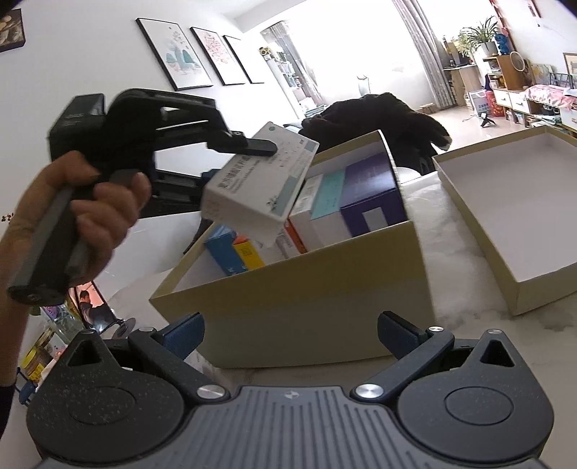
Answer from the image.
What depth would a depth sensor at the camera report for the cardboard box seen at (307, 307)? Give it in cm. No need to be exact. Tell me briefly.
Its depth is about 19 centimetres.

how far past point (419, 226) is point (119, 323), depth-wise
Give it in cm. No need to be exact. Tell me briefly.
Approximately 18 centimetres.

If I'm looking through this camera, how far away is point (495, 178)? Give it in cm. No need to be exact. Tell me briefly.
Depth: 30 centimetres.

